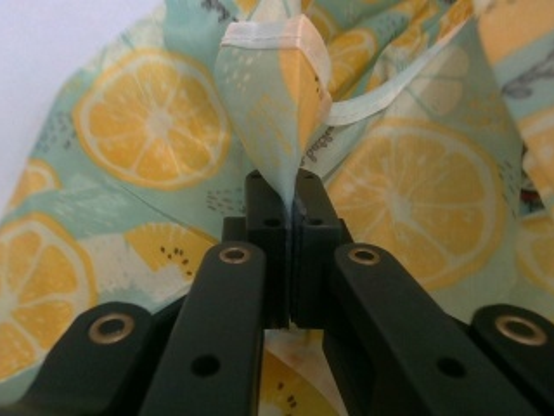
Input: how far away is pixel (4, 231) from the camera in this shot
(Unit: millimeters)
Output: 100
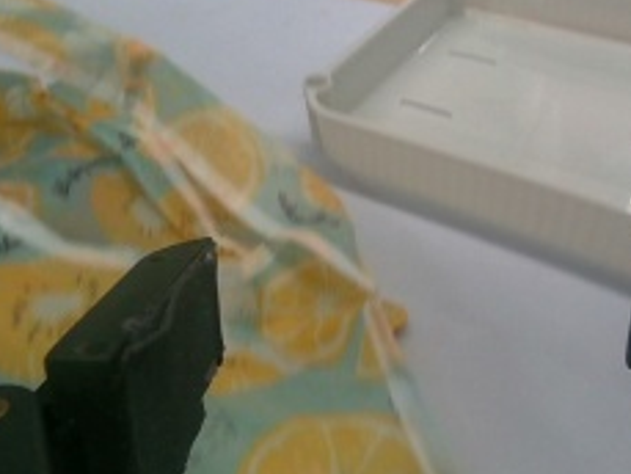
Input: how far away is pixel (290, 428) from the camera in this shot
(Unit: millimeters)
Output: 154
